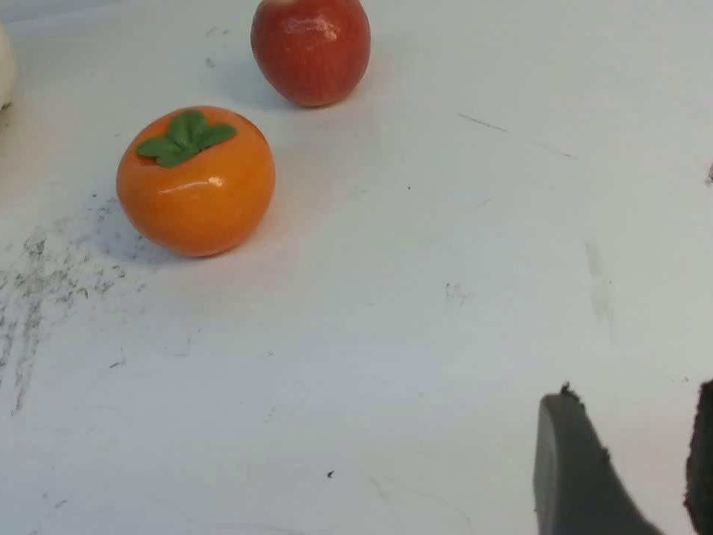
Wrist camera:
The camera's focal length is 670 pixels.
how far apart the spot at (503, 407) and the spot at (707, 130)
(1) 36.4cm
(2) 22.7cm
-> (2) 22.7cm
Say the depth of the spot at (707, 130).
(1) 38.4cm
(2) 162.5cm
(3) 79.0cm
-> (1) 38.4cm
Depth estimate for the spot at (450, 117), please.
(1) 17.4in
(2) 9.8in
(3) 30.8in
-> (1) 17.4in
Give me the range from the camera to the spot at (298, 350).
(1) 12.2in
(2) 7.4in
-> (1) 12.2in
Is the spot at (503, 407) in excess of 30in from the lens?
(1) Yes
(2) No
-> (2) No
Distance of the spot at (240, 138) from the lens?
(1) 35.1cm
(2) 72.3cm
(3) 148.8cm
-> (1) 35.1cm
